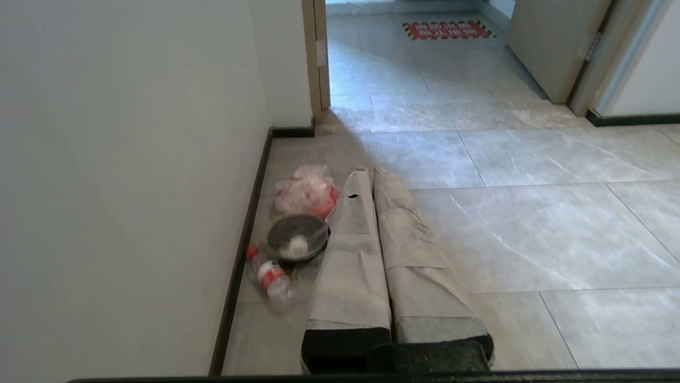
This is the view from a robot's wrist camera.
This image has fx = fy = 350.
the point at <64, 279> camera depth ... 13.8 inches
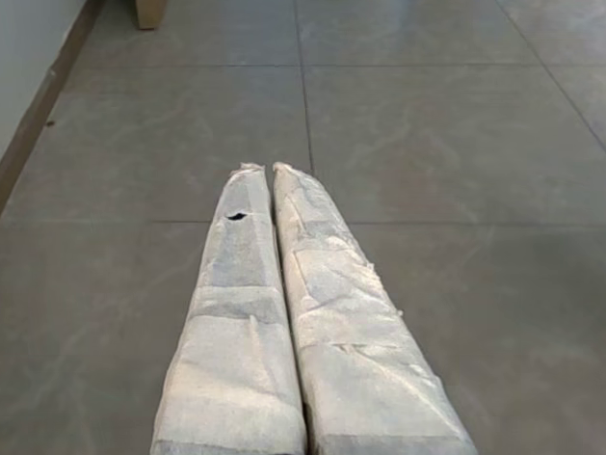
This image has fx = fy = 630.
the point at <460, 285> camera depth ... 41.7 inches
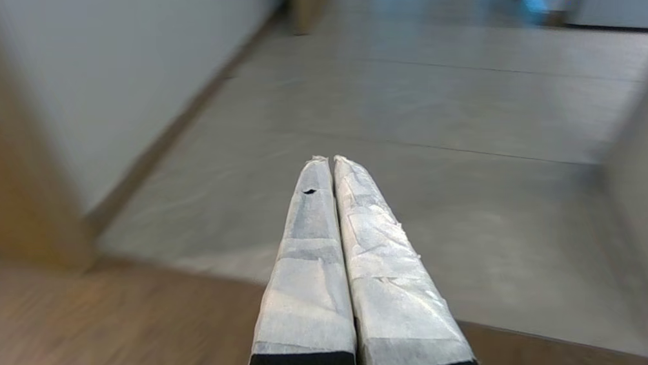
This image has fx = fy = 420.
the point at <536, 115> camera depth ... 58.4 inches
